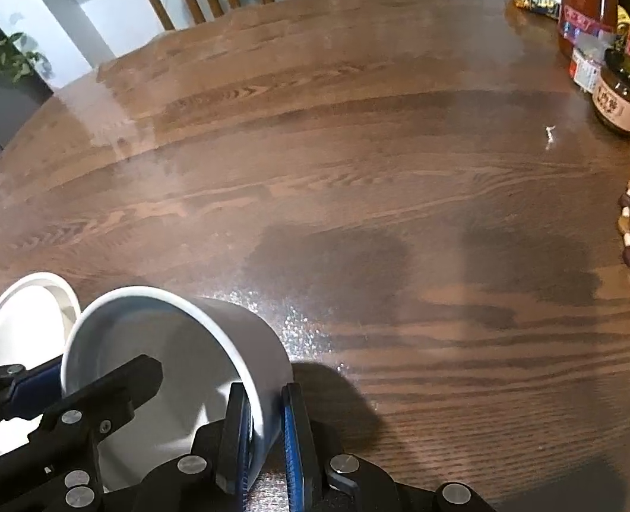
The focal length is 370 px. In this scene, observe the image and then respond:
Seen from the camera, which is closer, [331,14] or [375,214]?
[375,214]

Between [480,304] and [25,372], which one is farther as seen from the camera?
[480,304]

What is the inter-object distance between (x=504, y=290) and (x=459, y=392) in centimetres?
6.8

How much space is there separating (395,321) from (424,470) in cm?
8.5

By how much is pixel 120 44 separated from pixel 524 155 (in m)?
1.537

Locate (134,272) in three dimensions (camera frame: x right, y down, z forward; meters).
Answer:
(-0.138, 0.011, 0.257)

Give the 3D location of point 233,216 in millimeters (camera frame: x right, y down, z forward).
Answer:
(-60, -30, 265)

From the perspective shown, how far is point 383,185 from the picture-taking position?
25.5cm

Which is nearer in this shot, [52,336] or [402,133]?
[52,336]

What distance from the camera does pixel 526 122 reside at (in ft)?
0.876

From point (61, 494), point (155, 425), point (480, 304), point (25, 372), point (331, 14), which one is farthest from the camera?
point (331, 14)

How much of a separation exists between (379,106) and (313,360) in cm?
22.2

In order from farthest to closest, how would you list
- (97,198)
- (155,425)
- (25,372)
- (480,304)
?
(97,198) > (480,304) > (155,425) > (25,372)

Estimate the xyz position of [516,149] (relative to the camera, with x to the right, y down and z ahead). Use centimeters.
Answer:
(16.3, -8.8, 25.4)

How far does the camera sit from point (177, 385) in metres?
0.139

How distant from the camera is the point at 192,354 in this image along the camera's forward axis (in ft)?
0.453

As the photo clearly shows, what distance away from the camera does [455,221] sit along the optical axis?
0.759ft

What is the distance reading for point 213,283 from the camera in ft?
0.785

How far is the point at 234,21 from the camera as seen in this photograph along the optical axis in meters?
0.469

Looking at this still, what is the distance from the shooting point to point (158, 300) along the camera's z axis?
111 millimetres

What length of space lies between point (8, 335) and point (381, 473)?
10.51 inches

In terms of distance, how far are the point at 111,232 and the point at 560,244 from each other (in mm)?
354
